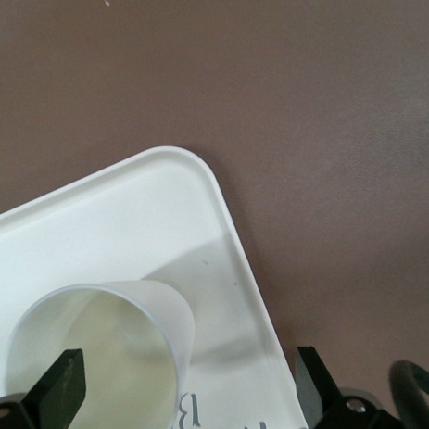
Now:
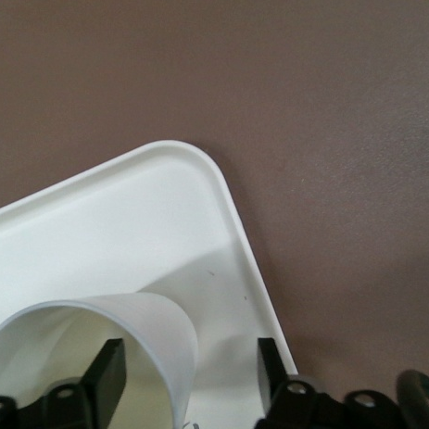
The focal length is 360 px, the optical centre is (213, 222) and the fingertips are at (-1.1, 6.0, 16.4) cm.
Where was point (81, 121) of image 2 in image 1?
[86, 129]
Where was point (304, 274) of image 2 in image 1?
[287, 264]
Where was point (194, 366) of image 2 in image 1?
[191, 343]
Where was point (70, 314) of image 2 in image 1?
[84, 298]
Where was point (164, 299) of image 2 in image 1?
[164, 286]
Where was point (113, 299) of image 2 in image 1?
[122, 284]
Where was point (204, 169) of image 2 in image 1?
[198, 171]
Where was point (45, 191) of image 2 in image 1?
[55, 192]
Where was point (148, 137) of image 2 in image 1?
[148, 143]
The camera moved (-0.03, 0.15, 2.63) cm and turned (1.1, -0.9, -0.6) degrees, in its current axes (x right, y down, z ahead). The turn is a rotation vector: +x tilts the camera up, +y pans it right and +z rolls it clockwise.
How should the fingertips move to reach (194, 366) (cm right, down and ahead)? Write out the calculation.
In image 1: (191, 343)
Lens distortion: small
Corrected for the turn = (191, 343) rotated by (-1.1, 0.9, 0.6) degrees = (195, 350)
Shift in y = 350 - 366 = -16 px
Pixels from centre = 350 - 222 = 128 px
Depth = (focal length × move down - pixels from centre × move ahead) / shift = (360 × 0.15 - 128 × 2.63) / (-16) = (54 - 336.64) / (-16) = -282.64 / (-16) = 17.7 cm
Right of the camera = (x - centre x) × depth / focal length = (194 - 213) × 17.7 / 360 = -0.9 cm
Down from the camera = (y - centre y) × depth / focal length = (366 - 222) × 17.7 / 360 = 7.1 cm
From the fingertips = (right, down, depth) - fingertips = (-0.9, 7.1, 17.7) - (-1.1, 6.0, 16.4) = (0.2, 1.1, 1.3) cm
Between the fingers? maybe
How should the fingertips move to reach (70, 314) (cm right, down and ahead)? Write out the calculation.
In image 1: (84, 298)
Lens distortion: small
Corrected for the turn = (84, 298) rotated by (-1.1, 0.9, 0.6) degrees = (89, 303)
Shift in x = 89 - 70 = 19 px
Pixels from centre = 89 - 213 = -124 px
Depth = (focal length × move right - pixels from centre × move ahead) / shift = (360 × (-0.03) - (-124) × 2.63) / 19 = (-10.8 - (-326.12)) / 19 = 315.32 / 19 = 16.6 cm
Right of the camera = (x - centre x) × depth / focal length = (70 - 213) × 16.6 / 360 = -6.6 cm
Down from the camera = (y - centre y) × depth / focal length = (314 - 222) × 16.6 / 360 = 4.2 cm
From the fingertips = (right, down, depth) - fingertips = (-6.6, 4.2, 16.6) - (-1.1, 6.0, 16.4) = (-5.5, -1.8, 0.2) cm
Between the fingers? no
